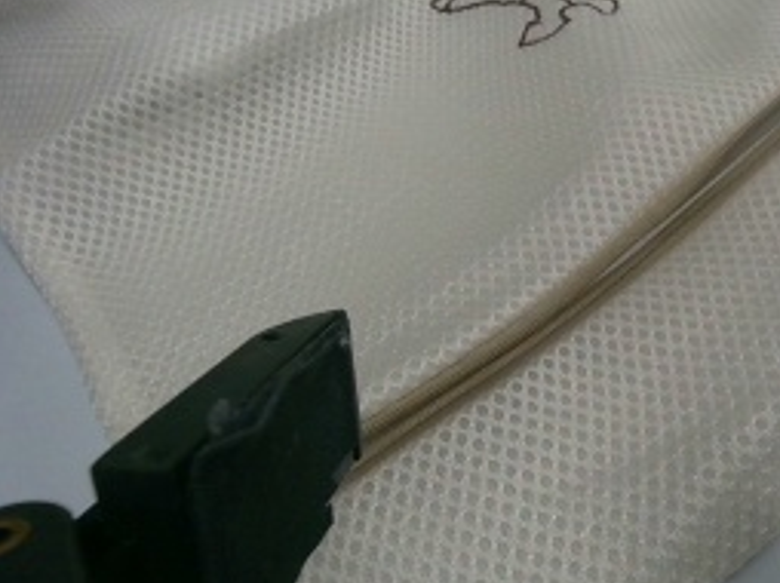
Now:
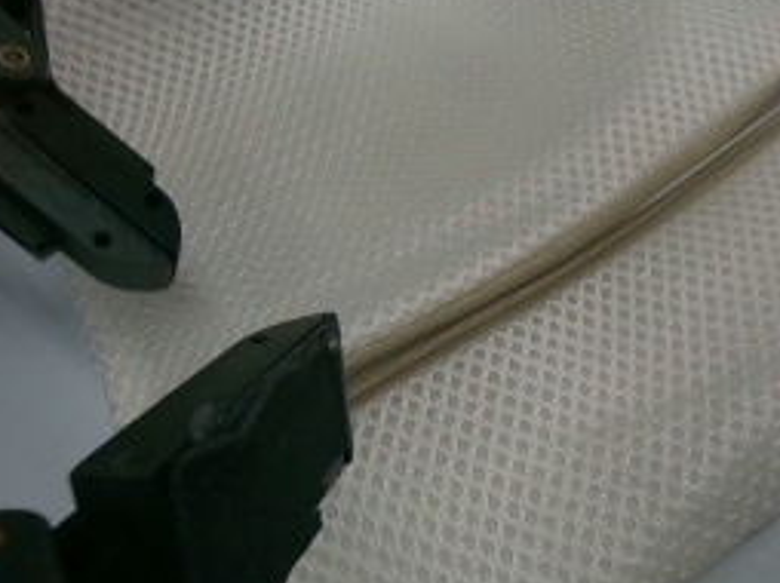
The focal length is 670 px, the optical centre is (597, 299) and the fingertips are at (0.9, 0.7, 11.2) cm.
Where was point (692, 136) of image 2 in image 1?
[652, 199]
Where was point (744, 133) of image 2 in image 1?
[702, 191]
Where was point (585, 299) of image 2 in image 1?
[560, 362]
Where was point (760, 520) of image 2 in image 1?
[737, 563]
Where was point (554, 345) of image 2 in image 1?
[534, 409]
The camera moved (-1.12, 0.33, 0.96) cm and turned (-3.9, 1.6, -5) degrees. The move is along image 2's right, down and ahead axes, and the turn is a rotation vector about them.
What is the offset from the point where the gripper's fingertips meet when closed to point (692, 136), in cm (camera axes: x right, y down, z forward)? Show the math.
Match in image 1: (652, 199)
Lens distortion: small
Corrected for the turn = (652, 199) rotated by (3.9, -1.6, 5) degrees = (644, 157)
Shift in x = 644 - 692 = -48 px
Pixels from centre = 644 - 597 = 47 px
Depth = (focal length · move right - pixels from centre · move ahead) / shift = (670 · (-1.12) - 47 · 0.96) / (-48) = (-750.4 - 45.12) / (-48) = -795.52 / (-48) = 16.6 cm
Right of the camera = (x - centre x) · depth / focal length = (692 - 597) · 16.6 / 670 = 2.4 cm
Down from the camera = (y - centre y) · depth / focal length = (136 - 299) · 16.6 / 670 = -4.0 cm
Offset = (right, down, depth) - fingertips = (2.4, -4.0, 16.6) - (0.9, 0.7, 11.2) = (1.5, -4.7, 5.4) cm
If I closed now, would that point be between the fingertips? no
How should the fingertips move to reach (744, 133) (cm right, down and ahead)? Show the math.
Match in image 1: (702, 191)
Lens distortion: small
Corrected for the turn = (702, 191) rotated by (3.9, -1.6, 5) degrees = (695, 153)
Shift in x = 695 - 744 = -49 px
Pixels from centre = 695 - 597 = 98 px
Depth = (focal length · move right - pixels from centre · move ahead) / shift = (670 · (-1.12) - 98 · 0.96) / (-49) = (-750.4 - 94.08) / (-49) = -844.48 / (-49) = 17.2 cm
Right of the camera = (x - centre x) · depth / focal length = (744 - 597) · 17.2 / 670 = 3.8 cm
Down from the camera = (y - centre y) · depth / focal length = (133 - 299) · 17.2 / 670 = -4.3 cm
Offset = (right, down, depth) - fingertips = (3.8, -4.3, 17.2) - (0.9, 0.7, 11.2) = (2.9, -5.0, 6.0) cm
If I closed now, would that point be between the fingertips? no
